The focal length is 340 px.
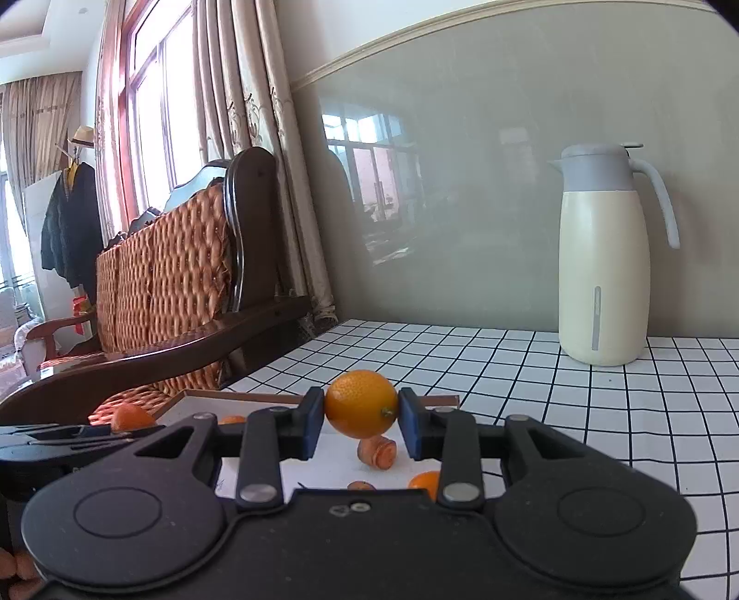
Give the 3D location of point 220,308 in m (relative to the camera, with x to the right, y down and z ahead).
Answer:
(-0.289, -0.009, 0.664)

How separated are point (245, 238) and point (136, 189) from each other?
1542mm

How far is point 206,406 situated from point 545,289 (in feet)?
1.732

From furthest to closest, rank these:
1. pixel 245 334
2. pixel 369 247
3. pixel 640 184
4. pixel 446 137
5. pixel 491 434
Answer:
pixel 369 247
pixel 245 334
pixel 446 137
pixel 640 184
pixel 491 434

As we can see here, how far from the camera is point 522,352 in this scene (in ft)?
1.470

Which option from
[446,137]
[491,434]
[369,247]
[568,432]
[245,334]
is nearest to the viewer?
[491,434]

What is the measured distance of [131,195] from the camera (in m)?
1.603

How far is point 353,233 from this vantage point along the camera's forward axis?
706 millimetres

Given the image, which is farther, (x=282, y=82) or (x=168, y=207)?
(x=168, y=207)

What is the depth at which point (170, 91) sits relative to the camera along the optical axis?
3.809 feet

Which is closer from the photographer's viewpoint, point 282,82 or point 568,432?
point 568,432

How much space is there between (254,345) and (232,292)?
119 mm

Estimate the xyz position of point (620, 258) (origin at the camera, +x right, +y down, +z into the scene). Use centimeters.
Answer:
(30.0, -6.3, 31.4)

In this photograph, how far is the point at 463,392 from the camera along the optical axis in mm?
389

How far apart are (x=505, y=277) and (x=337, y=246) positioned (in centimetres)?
36.4

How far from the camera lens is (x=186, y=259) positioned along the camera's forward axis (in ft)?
2.463

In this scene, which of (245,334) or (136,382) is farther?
(245,334)

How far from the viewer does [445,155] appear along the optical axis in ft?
1.777

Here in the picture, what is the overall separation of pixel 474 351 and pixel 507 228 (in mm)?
209

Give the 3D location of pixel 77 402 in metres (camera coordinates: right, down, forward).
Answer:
(-0.393, 0.124, 0.345)

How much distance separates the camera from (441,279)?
61.8cm

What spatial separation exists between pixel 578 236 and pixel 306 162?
0.588 metres

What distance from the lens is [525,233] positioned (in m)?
0.502
